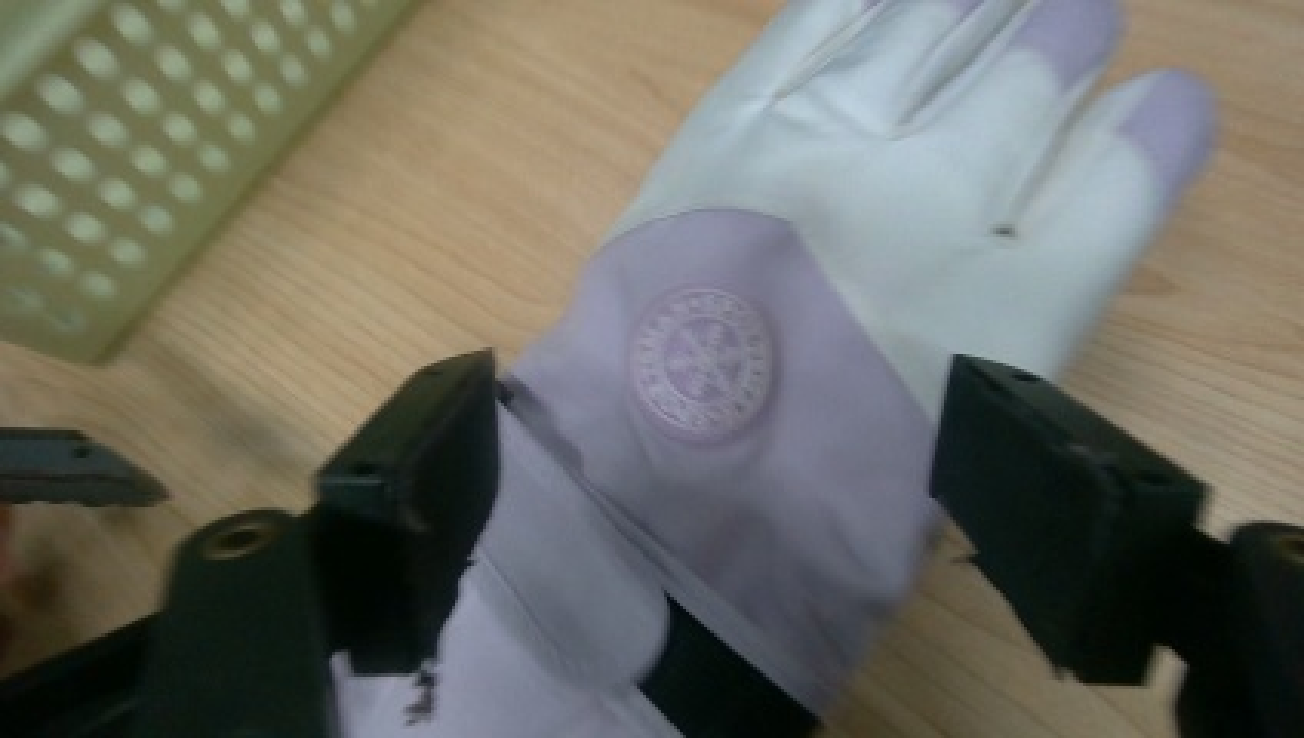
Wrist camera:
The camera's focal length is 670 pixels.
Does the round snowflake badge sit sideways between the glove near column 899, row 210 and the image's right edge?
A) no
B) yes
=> A
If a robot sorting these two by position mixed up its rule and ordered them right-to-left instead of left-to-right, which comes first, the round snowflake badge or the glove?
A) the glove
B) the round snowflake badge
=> A
